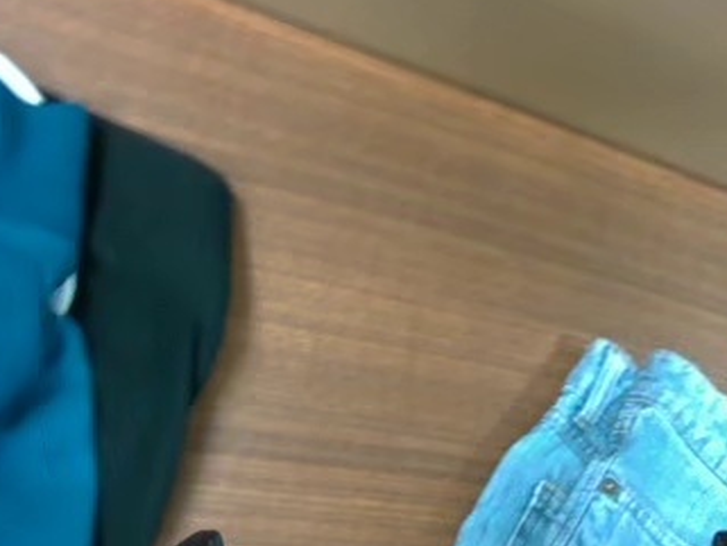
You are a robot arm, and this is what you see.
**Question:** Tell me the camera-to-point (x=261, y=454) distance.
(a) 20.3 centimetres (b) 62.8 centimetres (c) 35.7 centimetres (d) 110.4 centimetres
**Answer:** c

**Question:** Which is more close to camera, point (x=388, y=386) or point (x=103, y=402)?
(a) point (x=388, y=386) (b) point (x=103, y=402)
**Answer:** b

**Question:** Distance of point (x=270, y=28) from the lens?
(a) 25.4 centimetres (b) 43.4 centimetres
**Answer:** b

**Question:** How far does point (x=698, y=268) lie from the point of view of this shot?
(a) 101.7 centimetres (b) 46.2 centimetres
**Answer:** b

